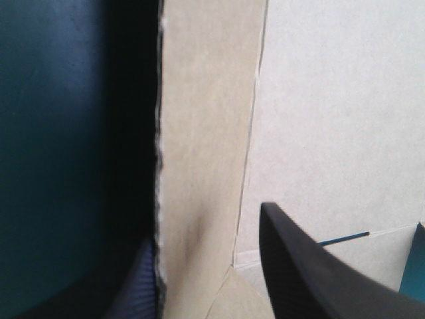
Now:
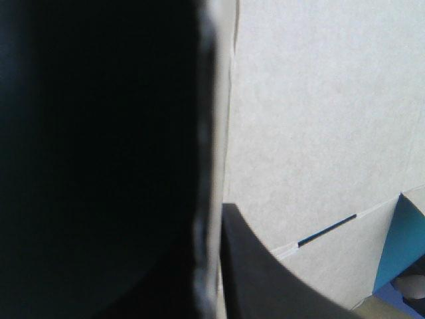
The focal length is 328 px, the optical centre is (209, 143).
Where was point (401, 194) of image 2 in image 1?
[419, 224]
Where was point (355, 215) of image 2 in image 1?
[368, 233]
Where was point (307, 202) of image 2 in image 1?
[318, 208]
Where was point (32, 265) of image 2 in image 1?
[103, 202]
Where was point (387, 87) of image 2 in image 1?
[397, 117]
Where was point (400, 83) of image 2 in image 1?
[410, 115]
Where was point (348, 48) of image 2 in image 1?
[356, 80]
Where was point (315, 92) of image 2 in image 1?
[326, 112]
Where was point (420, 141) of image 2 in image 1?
out of view
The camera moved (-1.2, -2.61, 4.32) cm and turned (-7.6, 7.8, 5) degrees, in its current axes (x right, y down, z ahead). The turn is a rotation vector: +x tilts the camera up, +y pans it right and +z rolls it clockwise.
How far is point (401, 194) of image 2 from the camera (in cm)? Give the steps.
Match in image 1: (419, 224)
Lens distortion: small
Corrected for the turn = (419, 224) rotated by (7.6, -7.8, -5) degrees = (361, 160)
Shift in x = 361 - 401 = -40 px
Pixels from centre = 361 - 209 = 152 px
Depth = (focal length · move right - pixels from centre · move ahead) / shift = (328 · (-1.2) - 152 · 4.32) / (-40) = (-393.6 - 656.64) / (-40) = -1050.24 / (-40) = 26.3 cm
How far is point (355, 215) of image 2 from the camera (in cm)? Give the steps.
Match in image 1: (368, 233)
Lens distortion: small
Corrected for the turn = (368, 233) rotated by (7.6, -7.8, -5) degrees = (318, 173)
Shift in y = 173 - 215 = -42 px
Pixels from centre = 173 - 143 = 30 px
Depth = (focal length · move down - pixels from centre · move ahead) / shift = (328 · (-2.61) - 30 · 4.32) / (-42) = (-856.08 - 129.6) / (-42) = -985.68 / (-42) = 23.5 cm
